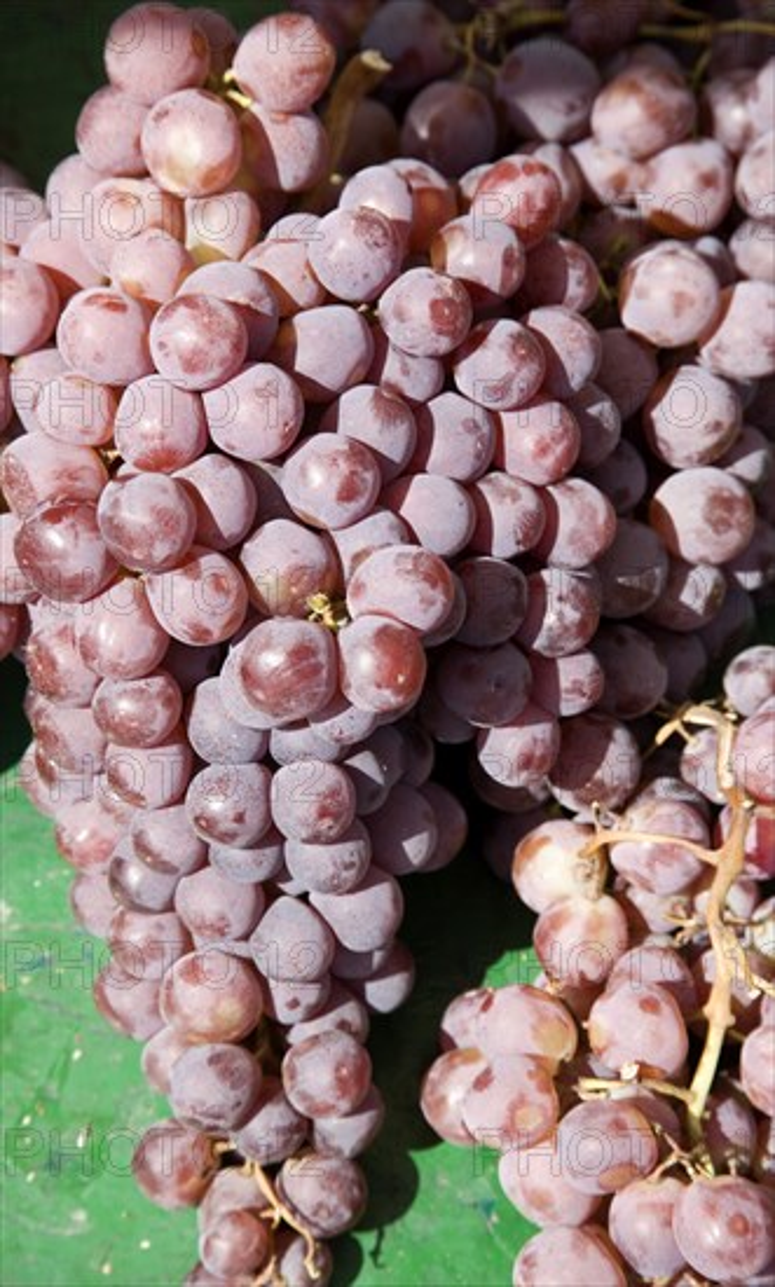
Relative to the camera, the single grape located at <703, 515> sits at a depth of 0.47 meters.
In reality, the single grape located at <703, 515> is 0.02 meters wide.
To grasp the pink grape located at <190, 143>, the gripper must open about 0.02 meters.
